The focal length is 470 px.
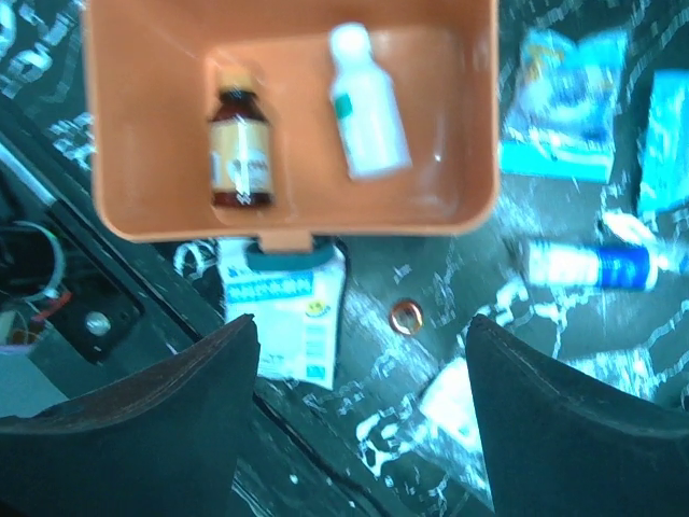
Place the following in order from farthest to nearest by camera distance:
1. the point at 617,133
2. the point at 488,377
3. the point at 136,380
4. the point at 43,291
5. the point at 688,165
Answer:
1. the point at 43,291
2. the point at 617,133
3. the point at 688,165
4. the point at 488,377
5. the point at 136,380

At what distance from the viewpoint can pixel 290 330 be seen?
35.7 cm

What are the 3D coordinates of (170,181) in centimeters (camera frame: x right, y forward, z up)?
(-11.7, 32.2, 5.2)

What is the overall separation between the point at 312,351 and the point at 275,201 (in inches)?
4.66

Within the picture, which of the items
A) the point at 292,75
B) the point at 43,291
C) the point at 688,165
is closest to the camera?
the point at 688,165

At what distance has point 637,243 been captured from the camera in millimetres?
325

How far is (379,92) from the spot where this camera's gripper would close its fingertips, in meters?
0.211

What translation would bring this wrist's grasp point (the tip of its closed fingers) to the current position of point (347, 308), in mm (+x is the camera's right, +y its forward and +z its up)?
(-3, 221, -19)

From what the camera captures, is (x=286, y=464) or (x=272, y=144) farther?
(x=286, y=464)

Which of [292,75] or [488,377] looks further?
[292,75]

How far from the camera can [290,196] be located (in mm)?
368

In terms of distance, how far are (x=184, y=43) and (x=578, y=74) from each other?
277 millimetres

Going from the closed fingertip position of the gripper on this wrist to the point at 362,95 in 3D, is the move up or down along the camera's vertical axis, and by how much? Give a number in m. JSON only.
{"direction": "up", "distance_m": 0.129}

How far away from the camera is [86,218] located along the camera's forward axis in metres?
0.410

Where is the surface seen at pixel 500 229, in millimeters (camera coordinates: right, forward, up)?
(116, 343, 21)

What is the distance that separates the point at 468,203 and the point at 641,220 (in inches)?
5.80

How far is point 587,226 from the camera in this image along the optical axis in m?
0.331

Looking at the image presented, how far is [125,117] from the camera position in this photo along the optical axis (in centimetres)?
28.3

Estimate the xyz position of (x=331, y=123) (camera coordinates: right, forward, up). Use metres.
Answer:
(-0.010, 0.358, 0.103)

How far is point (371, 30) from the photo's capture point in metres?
0.346

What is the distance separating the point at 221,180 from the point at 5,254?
164 millimetres

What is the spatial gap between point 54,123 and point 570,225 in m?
0.428

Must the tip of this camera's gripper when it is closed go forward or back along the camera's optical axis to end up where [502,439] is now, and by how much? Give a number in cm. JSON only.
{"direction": "back", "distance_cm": 4.1}

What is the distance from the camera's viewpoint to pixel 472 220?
0.227 m

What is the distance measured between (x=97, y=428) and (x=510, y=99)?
341 millimetres

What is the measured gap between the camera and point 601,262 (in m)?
0.304

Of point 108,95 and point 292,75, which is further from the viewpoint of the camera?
point 292,75
